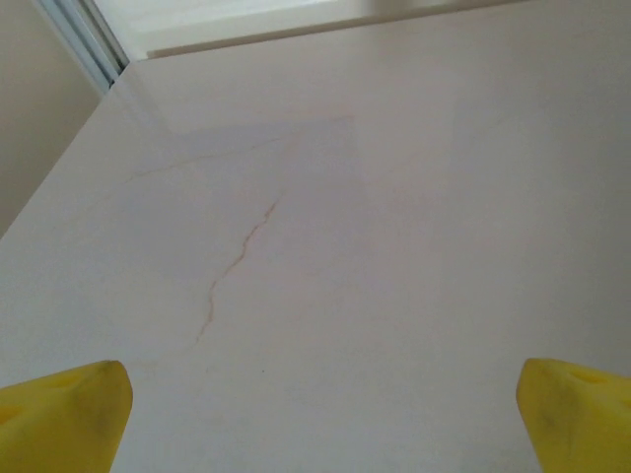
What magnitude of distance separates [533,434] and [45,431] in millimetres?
100

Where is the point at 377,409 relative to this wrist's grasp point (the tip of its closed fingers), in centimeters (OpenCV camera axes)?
(2.4, 3.7, 6.6)

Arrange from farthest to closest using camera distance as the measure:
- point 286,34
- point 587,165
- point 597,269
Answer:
point 286,34
point 587,165
point 597,269

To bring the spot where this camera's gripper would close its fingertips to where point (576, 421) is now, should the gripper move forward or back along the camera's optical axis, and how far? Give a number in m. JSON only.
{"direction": "back", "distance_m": 0.020}

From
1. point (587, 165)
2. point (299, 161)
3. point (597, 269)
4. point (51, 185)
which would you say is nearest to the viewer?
point (597, 269)

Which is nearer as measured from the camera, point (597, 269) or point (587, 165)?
point (597, 269)

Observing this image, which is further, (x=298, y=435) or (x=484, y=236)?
(x=484, y=236)

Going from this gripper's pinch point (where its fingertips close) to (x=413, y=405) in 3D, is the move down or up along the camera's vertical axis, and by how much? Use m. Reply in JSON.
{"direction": "down", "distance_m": 0.034}

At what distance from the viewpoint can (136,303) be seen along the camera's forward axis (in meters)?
0.220

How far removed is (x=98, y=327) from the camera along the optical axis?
214 millimetres

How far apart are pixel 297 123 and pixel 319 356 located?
182mm

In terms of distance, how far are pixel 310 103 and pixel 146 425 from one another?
0.798 feet

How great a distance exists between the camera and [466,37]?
1.049 ft

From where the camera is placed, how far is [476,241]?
19.8 cm

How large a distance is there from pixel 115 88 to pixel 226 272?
0.297 m

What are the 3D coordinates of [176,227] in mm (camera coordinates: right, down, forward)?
(-90, -6, 251)

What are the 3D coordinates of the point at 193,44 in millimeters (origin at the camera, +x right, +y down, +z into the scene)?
(-140, -219, 442)

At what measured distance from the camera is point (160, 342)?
0.657ft

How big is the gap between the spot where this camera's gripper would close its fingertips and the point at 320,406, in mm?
81

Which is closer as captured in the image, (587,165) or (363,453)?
(363,453)

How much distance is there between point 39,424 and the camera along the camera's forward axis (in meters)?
0.067

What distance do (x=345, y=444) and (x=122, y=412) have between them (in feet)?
0.309

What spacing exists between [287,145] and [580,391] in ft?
0.784

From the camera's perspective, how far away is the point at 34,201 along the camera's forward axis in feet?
0.998

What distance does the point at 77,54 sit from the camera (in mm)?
419

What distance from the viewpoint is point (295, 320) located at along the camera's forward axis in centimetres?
19.2

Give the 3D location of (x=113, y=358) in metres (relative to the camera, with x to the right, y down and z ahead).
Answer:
(-0.105, 0.064, 0.200)
